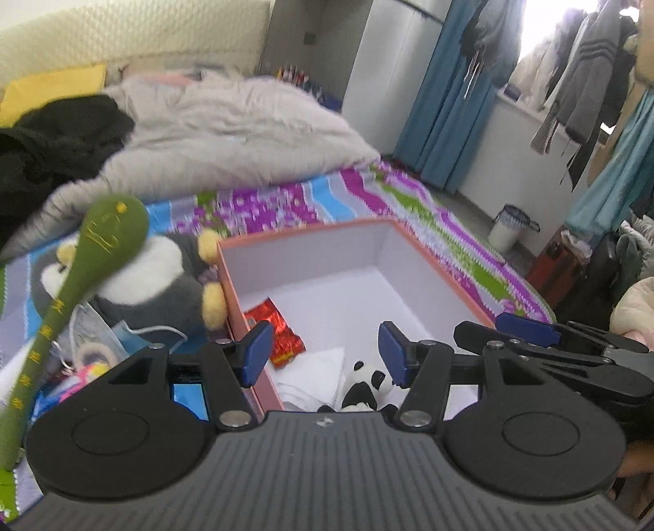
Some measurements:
Input: How much greater is the camera distance to the point at <287, 26> than to the point at <137, 121>?
Output: ~0.87 m
Input: Hey, which is nearer the camera, the point at <547, 208> or the point at <244, 276>?
Output: the point at <244, 276>
Input: Depth reading at the point at <155, 98>?
Output: ~0.80 m
Input: Need depth of the point at <548, 247> from the camera.
Output: ~1.35 m
